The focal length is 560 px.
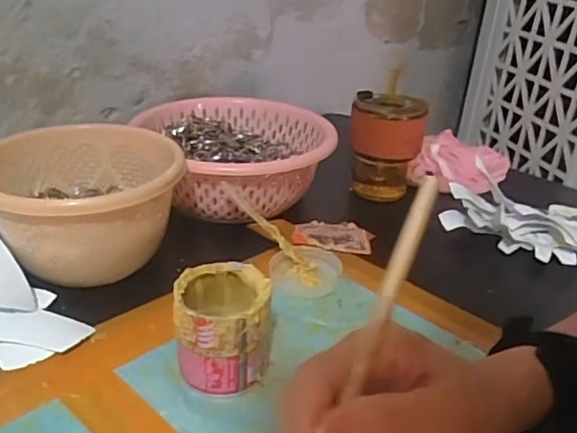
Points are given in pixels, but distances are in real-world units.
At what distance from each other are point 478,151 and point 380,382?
1.761ft

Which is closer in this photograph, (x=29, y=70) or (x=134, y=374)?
(x=134, y=374)

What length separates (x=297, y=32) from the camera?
82.6 cm

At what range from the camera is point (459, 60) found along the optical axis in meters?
1.159

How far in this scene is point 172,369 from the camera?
0.416 m

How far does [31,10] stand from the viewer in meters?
0.551

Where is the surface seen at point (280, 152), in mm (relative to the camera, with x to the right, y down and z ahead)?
(-11, -80, 710)

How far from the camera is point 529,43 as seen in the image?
3.091 ft

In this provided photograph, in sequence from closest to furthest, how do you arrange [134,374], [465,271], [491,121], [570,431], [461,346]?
[570,431] < [134,374] < [461,346] < [465,271] < [491,121]

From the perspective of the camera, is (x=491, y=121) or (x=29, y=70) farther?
(x=491, y=121)

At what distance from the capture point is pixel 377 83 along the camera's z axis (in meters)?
1.042

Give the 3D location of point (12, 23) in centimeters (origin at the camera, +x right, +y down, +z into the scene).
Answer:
(-27.1, -19.0, 54.7)

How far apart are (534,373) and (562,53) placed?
28.59 inches

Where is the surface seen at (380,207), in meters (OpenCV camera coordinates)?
(0.108, -0.011, 0.668)

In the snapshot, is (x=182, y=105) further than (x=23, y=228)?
Yes

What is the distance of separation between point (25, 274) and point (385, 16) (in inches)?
29.37

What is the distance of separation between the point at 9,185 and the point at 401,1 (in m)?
0.731

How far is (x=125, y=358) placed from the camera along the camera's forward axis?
418 mm

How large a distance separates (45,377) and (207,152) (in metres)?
0.334

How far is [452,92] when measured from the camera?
3.829 feet

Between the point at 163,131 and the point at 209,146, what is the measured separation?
0.185 ft

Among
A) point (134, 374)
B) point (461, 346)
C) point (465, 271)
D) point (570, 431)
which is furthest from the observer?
point (465, 271)

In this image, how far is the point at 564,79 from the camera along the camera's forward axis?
0.878m
